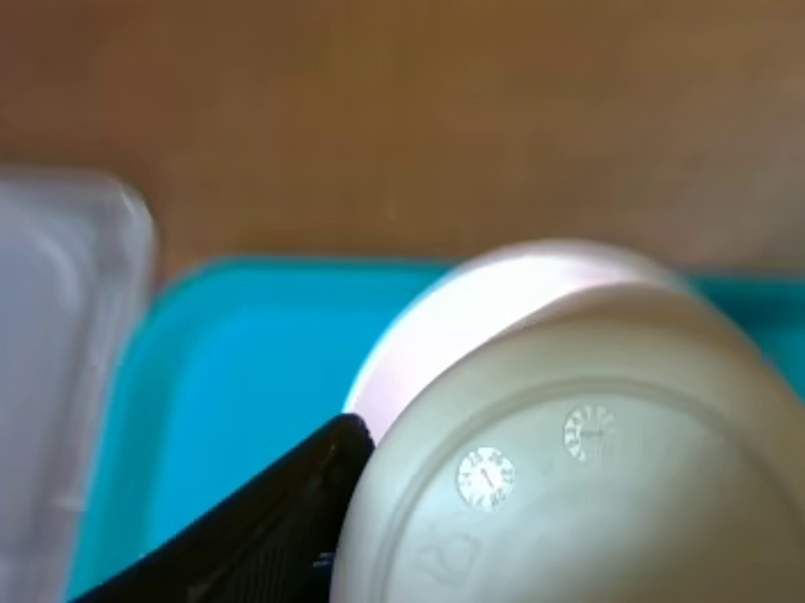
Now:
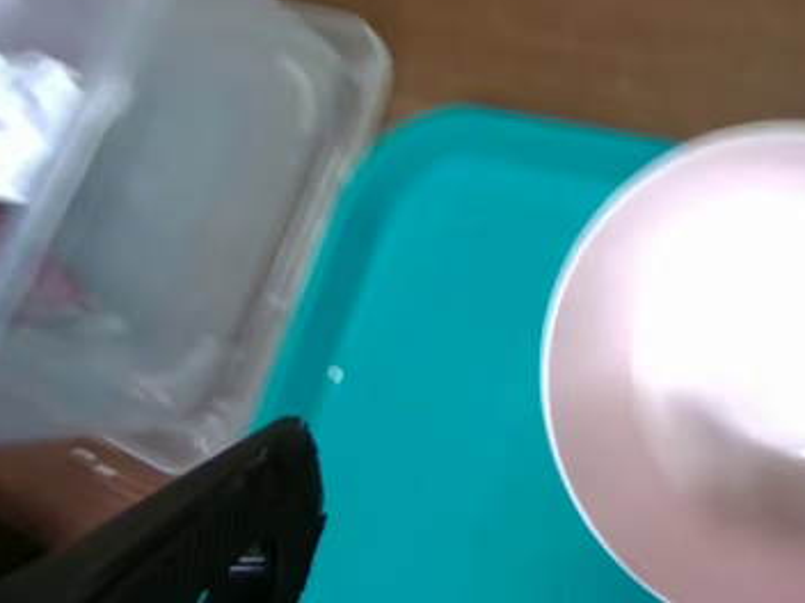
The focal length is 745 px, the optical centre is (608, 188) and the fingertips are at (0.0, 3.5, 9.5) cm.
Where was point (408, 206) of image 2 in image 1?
[191, 371]
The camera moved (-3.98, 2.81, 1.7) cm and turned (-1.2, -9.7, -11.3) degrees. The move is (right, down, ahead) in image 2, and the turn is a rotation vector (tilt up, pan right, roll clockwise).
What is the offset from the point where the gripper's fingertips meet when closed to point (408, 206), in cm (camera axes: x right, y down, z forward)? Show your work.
Same point in image 1: (191, 371)
Lens distortion: small
With the camera's turn undone = (191, 371) rotated by (1.2, 9.7, 11.3) degrees = (321, 275)
Parallax in x = 321 − 408 = -87 px
Pixels from centre = 321 − 608 = -287 px
Depth = (focal length × move right − pixels from centre × move ahead) / parallax = (745 × (-3.98) − (-287) × 1.7) / (-87) = (-2965.1 − (-487.9)) / (-87) = -2477.2 / (-87) = 28.5 cm
Right of the camera = (x − centre x) × depth / focal length = (408 − 608) × 28.5 / 745 = -7.7 cm
Down from the camera = (y − centre y) × depth / focal length = (206 − 188) × 28.5 / 745 = 0.7 cm
From the fingertips = (right, down, depth) − fingertips = (-7.7, 0.7, 28.5) − (0.0, 3.5, 9.5) = (-7.7, -2.8, 19.0) cm
Between the fingers? no
